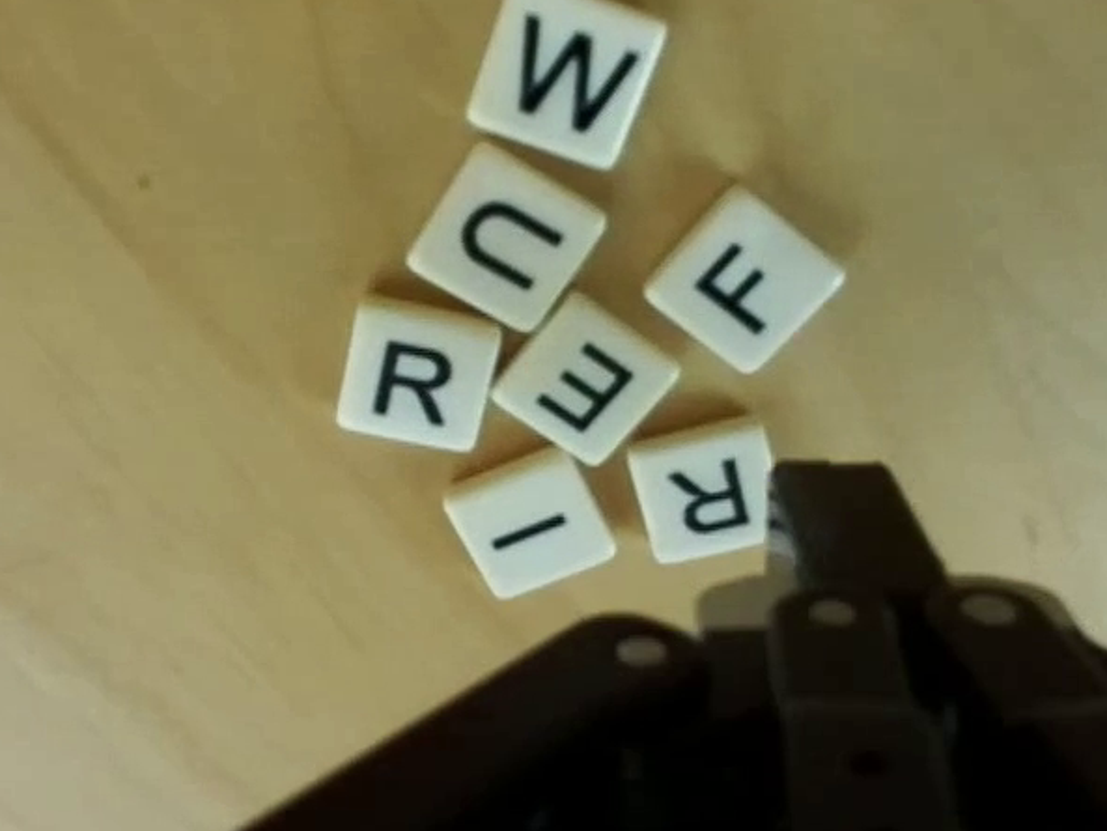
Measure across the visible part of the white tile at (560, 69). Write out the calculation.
Actual span ≈ 1.9 cm
Endpoints: (488, 44), (643, 98)
Apparent span = √((643 - 488)² + (98 - 44)²) = 164 px
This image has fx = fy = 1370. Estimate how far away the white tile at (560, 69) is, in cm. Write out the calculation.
Distance = focal length × actual span / apparent span = 1370 × 1.9 / 164 = 15.9 cm
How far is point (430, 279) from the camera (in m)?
0.169
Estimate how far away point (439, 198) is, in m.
0.169
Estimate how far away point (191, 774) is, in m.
0.211
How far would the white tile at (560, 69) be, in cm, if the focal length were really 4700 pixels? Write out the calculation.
Distance = focal length × actual span / apparent span = 4700 × 1.9 / 164 = 54.5 cm
